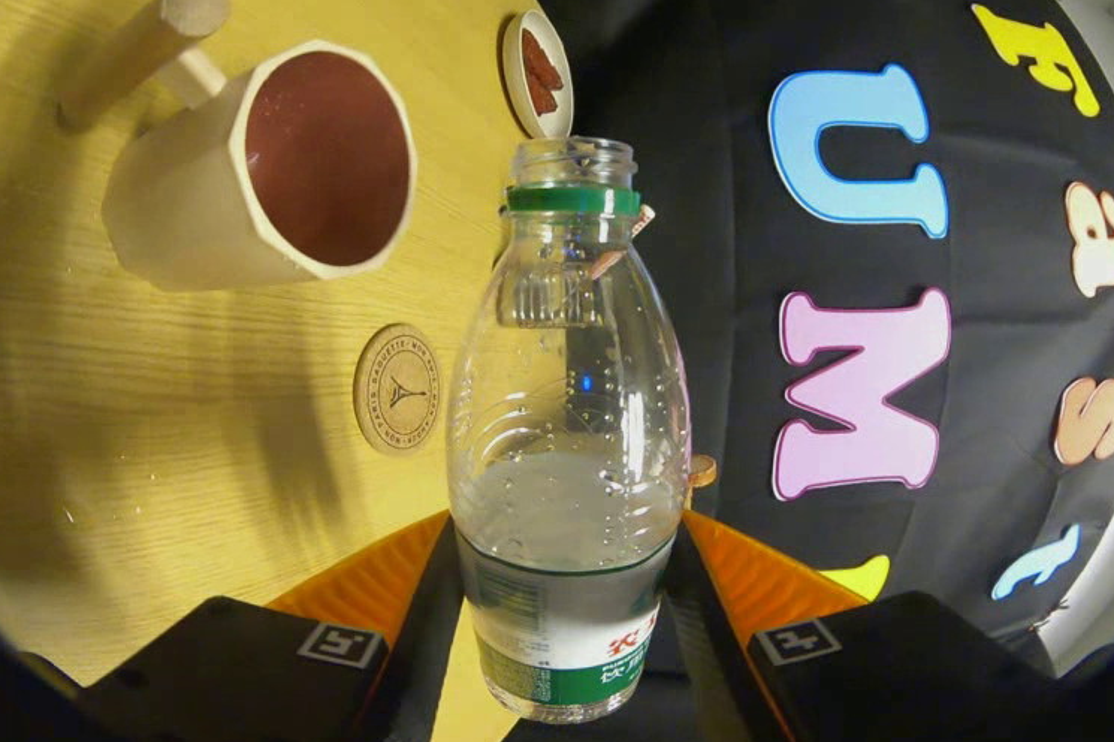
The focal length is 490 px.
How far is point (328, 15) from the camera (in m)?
0.257
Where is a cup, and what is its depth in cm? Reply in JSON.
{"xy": [263, 166], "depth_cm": 16.2}
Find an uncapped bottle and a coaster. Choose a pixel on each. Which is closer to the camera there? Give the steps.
Uncapped bottle: at (568, 415), depth ≈ 9.8 cm
Coaster: at (398, 389), depth ≈ 28.3 cm
Depths: 9.8 < 28.3
Answer: uncapped bottle
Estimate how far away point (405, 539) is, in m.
0.117
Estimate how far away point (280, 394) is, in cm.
20.4
